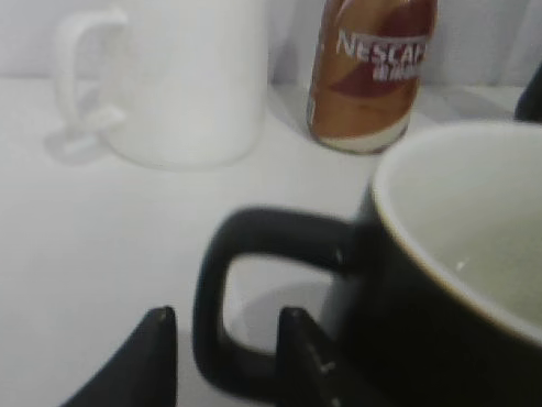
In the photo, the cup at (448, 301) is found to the right of the gripper.
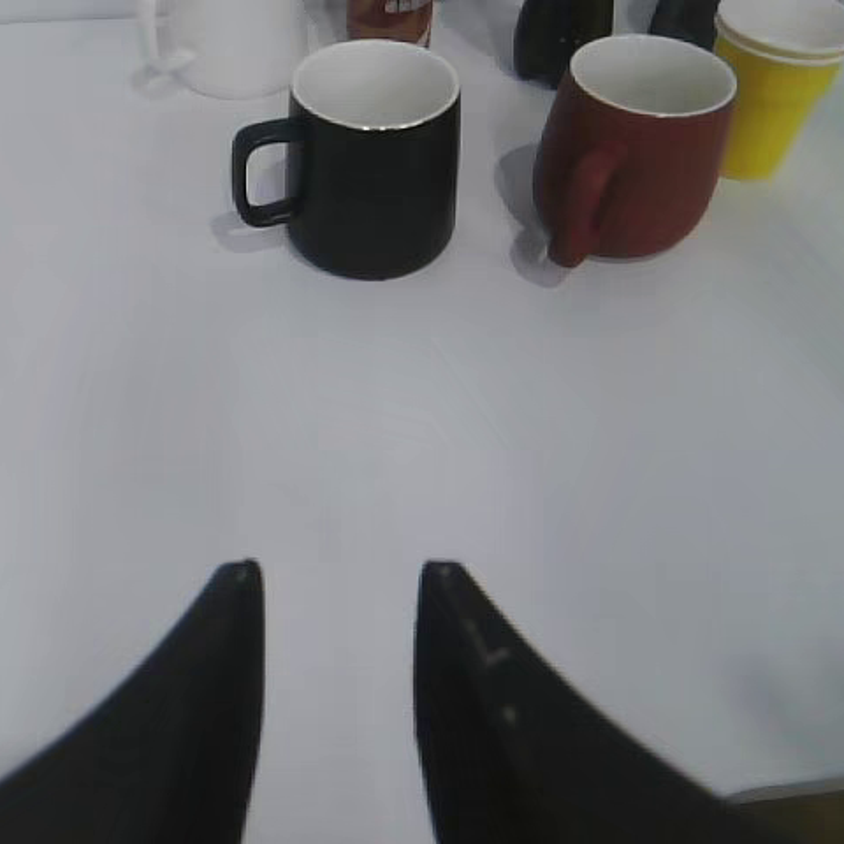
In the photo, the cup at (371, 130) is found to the right of the gripper.
